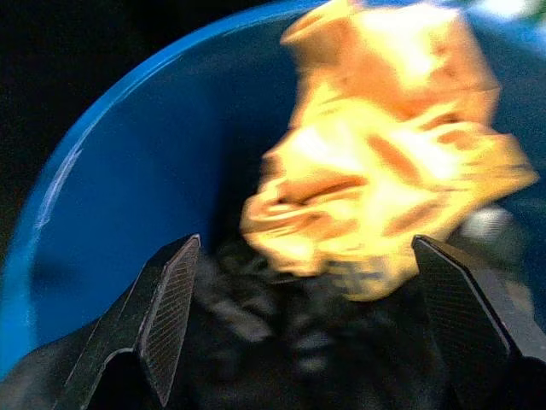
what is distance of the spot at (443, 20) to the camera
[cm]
17.9 cm
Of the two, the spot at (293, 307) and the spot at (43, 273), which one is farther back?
the spot at (293, 307)
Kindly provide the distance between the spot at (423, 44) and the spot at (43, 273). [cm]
21.3 cm
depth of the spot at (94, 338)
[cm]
6.7 cm
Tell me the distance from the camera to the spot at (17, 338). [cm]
12.7 cm
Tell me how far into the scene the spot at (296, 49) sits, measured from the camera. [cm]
23.6 cm
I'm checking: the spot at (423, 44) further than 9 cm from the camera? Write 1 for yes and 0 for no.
1
